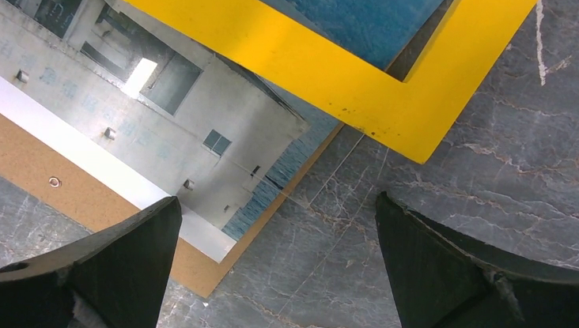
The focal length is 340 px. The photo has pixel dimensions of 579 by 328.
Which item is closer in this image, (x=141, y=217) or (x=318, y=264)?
(x=141, y=217)

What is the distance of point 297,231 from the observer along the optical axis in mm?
160

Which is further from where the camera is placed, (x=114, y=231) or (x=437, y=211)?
(x=437, y=211)

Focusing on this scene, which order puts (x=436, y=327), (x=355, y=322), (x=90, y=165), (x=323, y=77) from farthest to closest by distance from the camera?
(x=355, y=322)
(x=90, y=165)
(x=323, y=77)
(x=436, y=327)

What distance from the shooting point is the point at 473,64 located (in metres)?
0.115

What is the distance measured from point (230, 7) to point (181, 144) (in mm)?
59

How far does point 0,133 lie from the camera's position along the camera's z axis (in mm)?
144

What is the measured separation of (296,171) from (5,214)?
14.4 centimetres

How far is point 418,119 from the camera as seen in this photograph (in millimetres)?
120

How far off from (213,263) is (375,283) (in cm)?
7.9

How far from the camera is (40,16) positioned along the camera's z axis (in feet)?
0.424

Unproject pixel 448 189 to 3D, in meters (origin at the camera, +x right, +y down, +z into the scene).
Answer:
(0.070, 0.011, 0.151)

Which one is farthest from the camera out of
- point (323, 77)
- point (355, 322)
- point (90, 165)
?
point (355, 322)

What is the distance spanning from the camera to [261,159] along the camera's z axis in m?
0.144

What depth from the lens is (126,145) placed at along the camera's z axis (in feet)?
0.471

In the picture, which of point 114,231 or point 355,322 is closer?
point 114,231

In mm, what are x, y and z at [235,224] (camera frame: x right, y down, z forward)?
(-24, 27, 153)

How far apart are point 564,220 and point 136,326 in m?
0.179

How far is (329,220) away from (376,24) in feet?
0.278

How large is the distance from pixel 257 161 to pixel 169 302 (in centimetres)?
9.2

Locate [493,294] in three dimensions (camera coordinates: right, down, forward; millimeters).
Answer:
(41, 26, 68)

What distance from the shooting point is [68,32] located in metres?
0.131

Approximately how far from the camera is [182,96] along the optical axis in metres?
0.137
